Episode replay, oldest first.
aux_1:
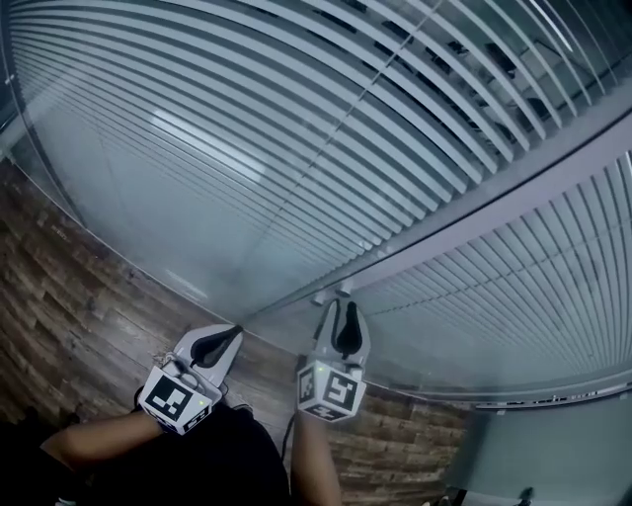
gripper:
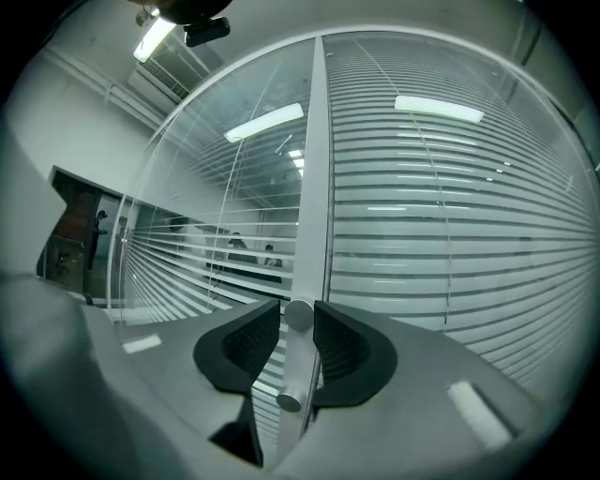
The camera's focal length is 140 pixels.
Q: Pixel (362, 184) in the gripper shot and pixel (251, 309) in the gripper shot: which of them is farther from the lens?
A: Pixel (362, 184) in the gripper shot
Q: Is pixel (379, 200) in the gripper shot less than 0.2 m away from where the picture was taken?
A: Yep
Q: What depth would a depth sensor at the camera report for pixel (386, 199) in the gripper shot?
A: 0.144 m
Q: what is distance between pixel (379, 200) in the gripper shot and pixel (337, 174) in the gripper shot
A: 0.060 m
